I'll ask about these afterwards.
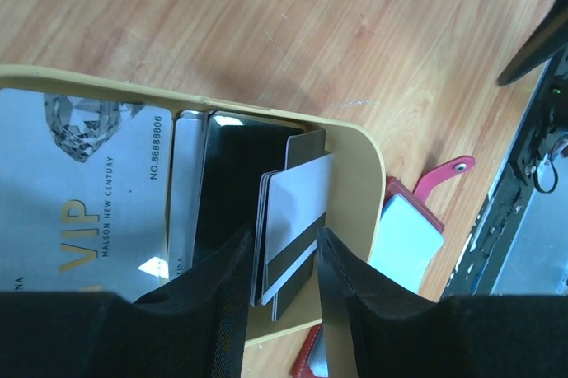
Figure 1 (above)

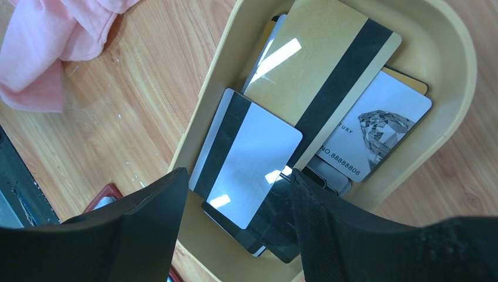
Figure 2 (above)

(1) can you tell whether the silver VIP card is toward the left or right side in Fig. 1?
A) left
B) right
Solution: A) left
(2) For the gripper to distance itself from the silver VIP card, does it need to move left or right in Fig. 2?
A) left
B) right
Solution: A) left
